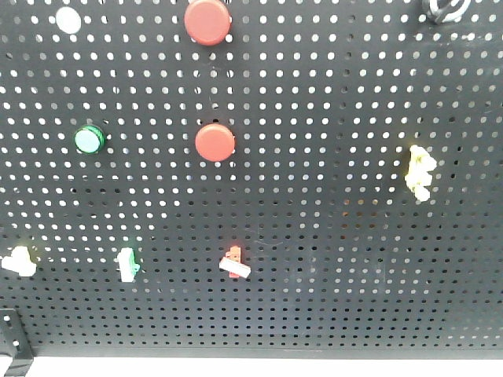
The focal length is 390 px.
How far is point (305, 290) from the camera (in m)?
0.48
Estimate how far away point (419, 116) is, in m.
0.39
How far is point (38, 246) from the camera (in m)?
0.46
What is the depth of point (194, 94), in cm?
37.9
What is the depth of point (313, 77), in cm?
36.9
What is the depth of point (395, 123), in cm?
39.3
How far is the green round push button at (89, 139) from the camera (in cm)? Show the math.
Endpoints: (89, 124), (89, 154)
Physical size: about 3.0 cm
Size in the image = 154 - 124 = 30 px
Distance = focal length * physical size / size in the image = 390 * 3.0 / 30 = 39.0 cm
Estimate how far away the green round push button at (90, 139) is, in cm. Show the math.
Endpoints: (74, 139), (105, 139)
Physical size: about 3.2 cm
Size in the image = 105 - 74 = 31 px
Distance = focal length * physical size / size in the image = 390 * 3.2 / 31 = 40.3 cm
